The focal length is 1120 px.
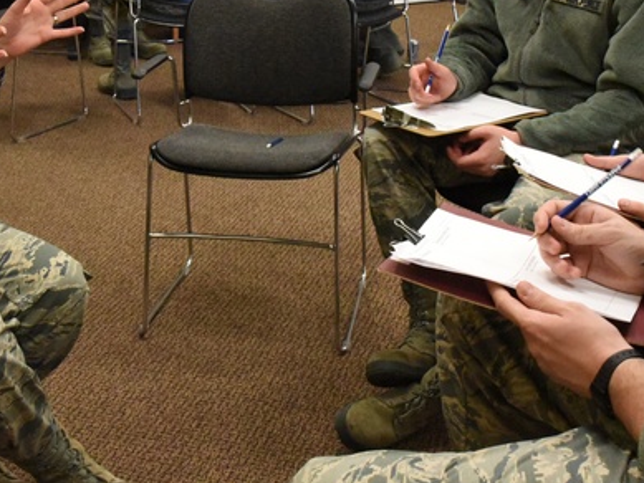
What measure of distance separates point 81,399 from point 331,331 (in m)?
0.67

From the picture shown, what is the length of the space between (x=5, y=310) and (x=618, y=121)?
1.26 meters

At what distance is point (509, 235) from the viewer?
65.9 inches

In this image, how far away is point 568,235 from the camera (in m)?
1.53

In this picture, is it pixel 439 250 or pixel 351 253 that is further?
pixel 351 253

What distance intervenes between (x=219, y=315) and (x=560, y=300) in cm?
171

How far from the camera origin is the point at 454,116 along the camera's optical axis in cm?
238

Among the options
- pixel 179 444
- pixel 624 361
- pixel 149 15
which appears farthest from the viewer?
pixel 149 15

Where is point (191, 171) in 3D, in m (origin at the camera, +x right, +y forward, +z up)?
(-0.31, 2.67, 0.17)

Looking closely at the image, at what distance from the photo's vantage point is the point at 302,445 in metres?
2.38

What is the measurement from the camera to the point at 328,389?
2599 mm

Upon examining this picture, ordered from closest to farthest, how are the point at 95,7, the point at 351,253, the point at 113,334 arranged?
1. the point at 113,334
2. the point at 351,253
3. the point at 95,7

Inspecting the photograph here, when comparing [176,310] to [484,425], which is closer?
[484,425]

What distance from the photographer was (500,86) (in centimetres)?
258

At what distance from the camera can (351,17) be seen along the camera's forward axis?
2.94m

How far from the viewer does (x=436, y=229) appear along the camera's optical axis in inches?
65.3

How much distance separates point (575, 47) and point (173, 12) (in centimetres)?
225

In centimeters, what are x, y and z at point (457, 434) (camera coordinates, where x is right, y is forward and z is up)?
(22, 184, -31)

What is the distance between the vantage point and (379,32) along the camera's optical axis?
529 cm

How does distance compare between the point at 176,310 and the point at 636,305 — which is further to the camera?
the point at 176,310

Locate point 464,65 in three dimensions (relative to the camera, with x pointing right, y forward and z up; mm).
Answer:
(325, 2557, 404)

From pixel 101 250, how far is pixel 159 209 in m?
0.39

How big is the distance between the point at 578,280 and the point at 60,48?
4759mm
